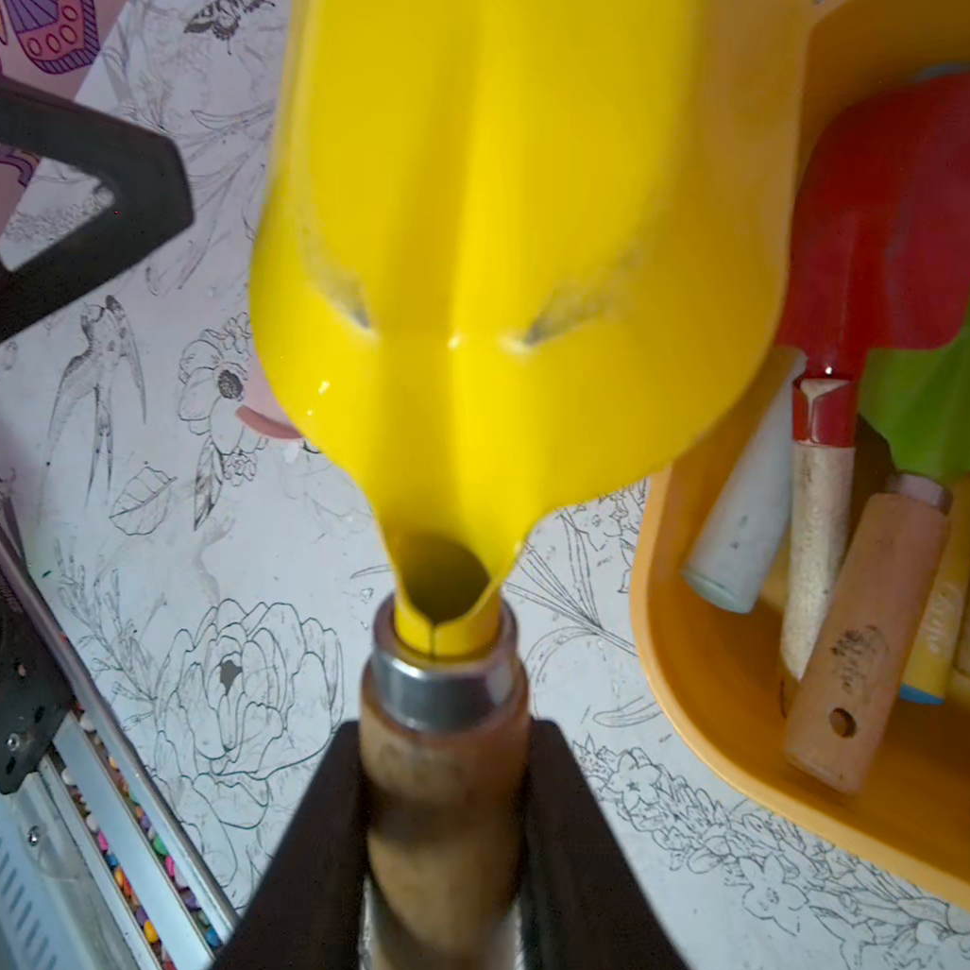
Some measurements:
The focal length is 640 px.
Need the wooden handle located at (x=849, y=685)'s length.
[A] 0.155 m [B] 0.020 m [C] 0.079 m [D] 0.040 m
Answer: C
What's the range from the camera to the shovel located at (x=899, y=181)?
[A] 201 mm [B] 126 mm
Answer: A
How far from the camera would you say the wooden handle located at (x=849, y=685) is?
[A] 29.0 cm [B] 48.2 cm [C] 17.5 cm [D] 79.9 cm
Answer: C
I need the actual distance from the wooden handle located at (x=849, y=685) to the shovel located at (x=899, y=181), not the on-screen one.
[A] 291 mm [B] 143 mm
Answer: B
